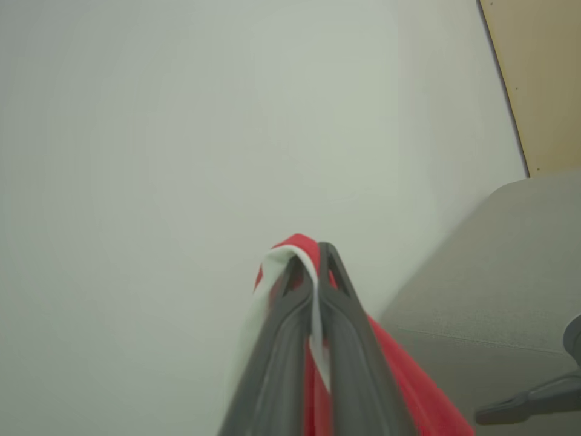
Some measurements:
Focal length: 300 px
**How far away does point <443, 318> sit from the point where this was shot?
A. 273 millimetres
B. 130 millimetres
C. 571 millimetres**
C

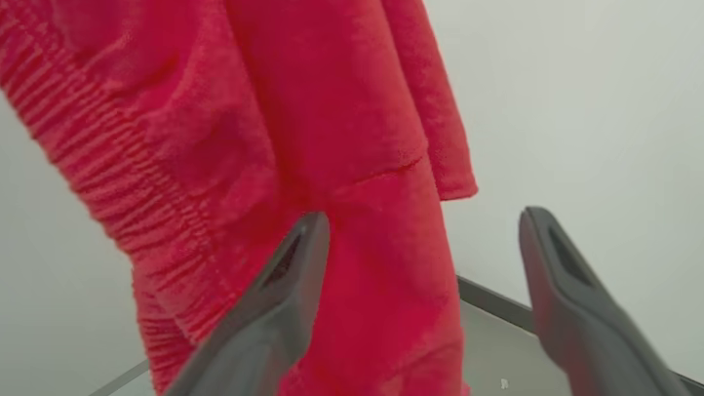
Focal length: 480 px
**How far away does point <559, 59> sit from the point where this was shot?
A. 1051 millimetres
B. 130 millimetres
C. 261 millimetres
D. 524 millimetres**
D

